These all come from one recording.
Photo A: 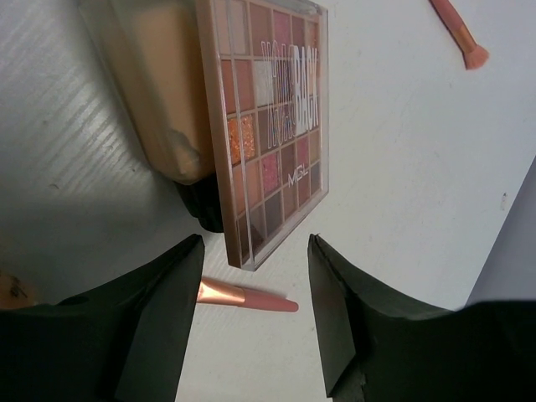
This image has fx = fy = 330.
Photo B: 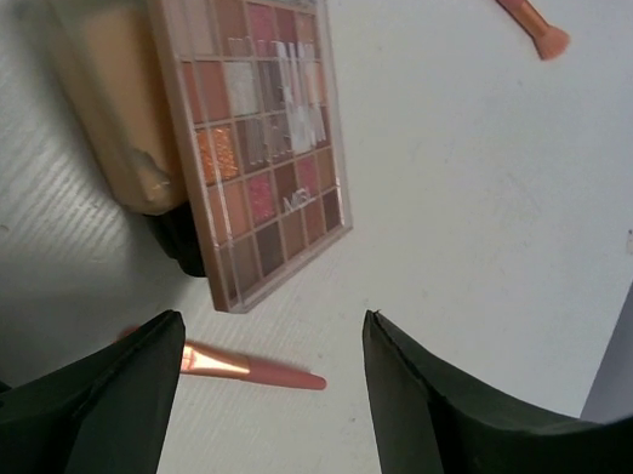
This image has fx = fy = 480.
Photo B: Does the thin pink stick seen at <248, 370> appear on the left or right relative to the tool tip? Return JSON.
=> {"value": "left"}
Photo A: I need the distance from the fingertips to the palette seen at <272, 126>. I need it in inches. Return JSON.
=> {"value_in": 2.1}
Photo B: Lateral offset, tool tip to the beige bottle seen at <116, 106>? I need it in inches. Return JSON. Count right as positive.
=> {"right_in": -1.8}
